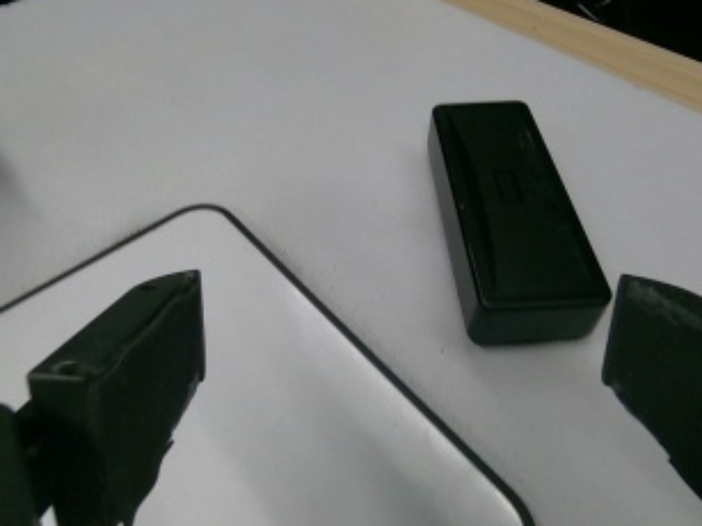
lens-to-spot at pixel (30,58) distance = 13.8 inches
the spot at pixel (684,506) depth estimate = 6.2 inches
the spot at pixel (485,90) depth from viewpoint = 11.9 inches
